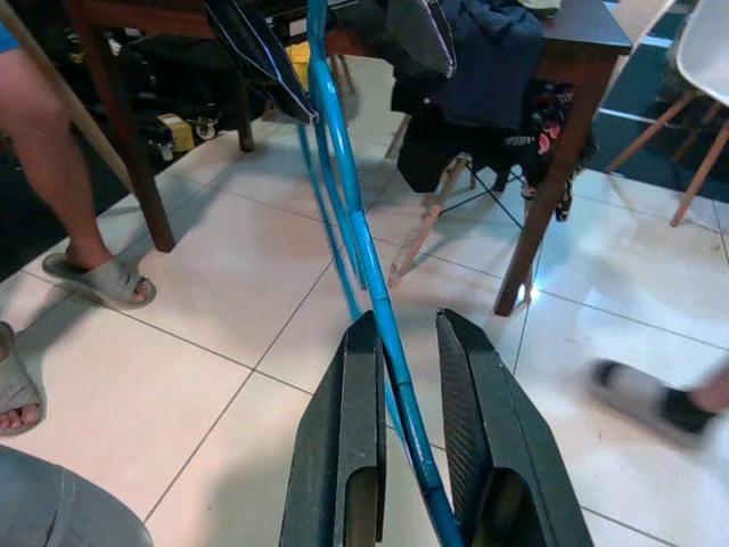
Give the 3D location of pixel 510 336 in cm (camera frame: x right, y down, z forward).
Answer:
(34.7, 16.3, 108.5)

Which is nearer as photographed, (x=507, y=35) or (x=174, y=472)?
(x=507, y=35)

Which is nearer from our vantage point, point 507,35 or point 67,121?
point 507,35

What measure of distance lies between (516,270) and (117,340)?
91.2 centimetres

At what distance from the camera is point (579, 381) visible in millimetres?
1002

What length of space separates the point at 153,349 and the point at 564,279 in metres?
1.04

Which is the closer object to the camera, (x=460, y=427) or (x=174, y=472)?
(x=460, y=427)

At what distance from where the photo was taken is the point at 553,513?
63mm

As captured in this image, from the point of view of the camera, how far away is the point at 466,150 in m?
0.93

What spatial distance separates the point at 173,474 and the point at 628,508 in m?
0.82

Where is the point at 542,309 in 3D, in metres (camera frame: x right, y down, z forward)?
(0.448, 0.104, 1.150)

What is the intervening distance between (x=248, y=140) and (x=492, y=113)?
39.44 inches

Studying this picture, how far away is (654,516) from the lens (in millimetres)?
803

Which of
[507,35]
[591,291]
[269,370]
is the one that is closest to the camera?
[507,35]

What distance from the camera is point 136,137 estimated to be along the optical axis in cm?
102.0

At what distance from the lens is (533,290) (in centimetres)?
119.6

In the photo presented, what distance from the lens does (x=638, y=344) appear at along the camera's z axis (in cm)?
108.1

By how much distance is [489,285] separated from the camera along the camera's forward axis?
1.21 metres

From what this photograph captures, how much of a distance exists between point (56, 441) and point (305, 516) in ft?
3.35

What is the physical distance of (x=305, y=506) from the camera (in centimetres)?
6.3

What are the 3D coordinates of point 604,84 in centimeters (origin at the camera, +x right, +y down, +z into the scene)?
(38.7, -29.6, 73.5)

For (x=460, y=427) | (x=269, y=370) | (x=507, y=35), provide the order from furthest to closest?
(x=269, y=370) > (x=507, y=35) > (x=460, y=427)

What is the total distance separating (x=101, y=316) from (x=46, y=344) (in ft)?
0.40
